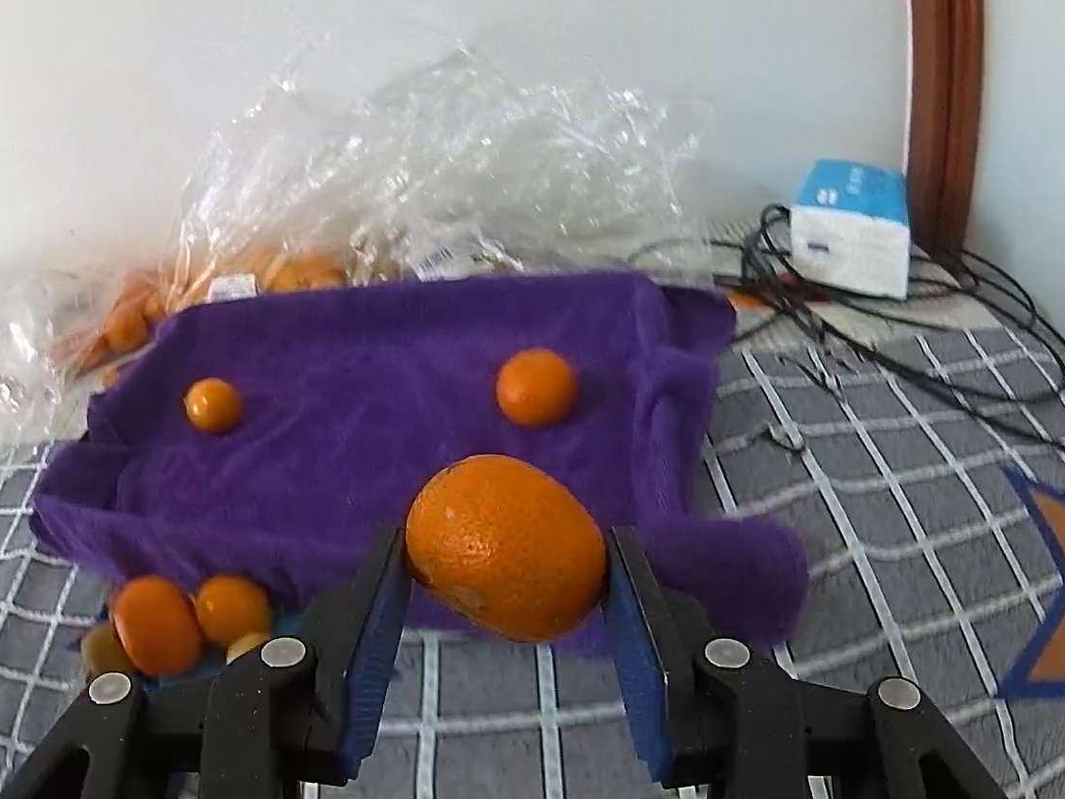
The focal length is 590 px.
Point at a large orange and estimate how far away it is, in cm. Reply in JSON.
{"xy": [506, 549], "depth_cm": 9.5}
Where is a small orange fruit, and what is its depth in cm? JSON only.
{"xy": [538, 384], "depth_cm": 28.1}
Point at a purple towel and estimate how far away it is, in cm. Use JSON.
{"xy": [368, 389], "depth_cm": 33.8}
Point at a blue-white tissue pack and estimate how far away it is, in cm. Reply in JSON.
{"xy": [852, 207], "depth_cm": 33.9}
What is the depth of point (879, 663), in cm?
15.9
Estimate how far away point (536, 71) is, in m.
0.43
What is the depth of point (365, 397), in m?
0.33
